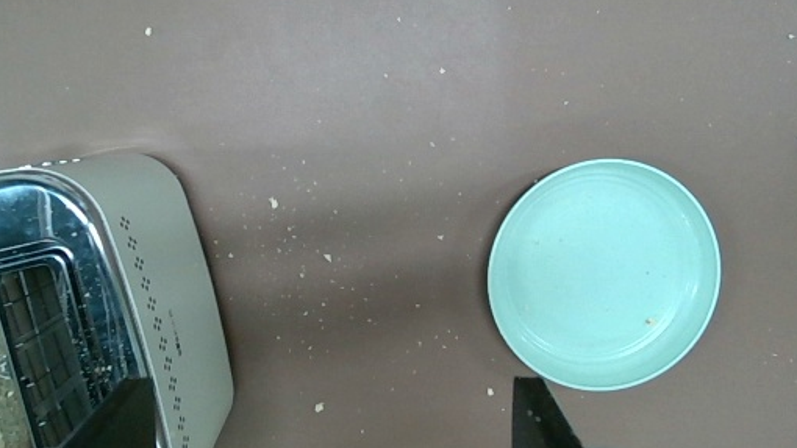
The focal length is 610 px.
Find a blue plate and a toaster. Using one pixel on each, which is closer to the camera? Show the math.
Blue plate: pixel (604, 272), depth ≈ 52.5 cm
Toaster: pixel (75, 256), depth ≈ 33.4 cm
Depths: 33.4 < 52.5
Closer to the camera: toaster
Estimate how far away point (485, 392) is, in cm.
53.6
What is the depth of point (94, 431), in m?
0.12
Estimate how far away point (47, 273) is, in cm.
36.2
